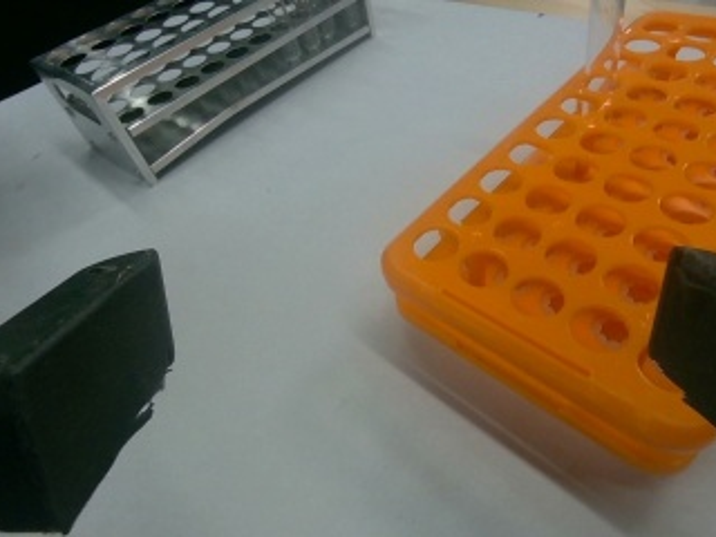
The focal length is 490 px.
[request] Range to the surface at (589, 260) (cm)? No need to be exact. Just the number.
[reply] 17
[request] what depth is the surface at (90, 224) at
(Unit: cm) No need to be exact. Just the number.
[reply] 33
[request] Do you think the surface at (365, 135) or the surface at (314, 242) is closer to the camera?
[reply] surface at (314, 242)
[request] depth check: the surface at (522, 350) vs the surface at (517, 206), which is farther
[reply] surface at (517, 206)
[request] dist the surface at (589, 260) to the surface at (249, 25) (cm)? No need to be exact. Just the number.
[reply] 32
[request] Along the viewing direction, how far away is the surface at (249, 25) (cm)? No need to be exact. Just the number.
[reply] 38
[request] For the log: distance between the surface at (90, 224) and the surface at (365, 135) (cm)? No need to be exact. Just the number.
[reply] 20
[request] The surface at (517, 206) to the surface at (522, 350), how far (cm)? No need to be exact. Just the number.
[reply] 7
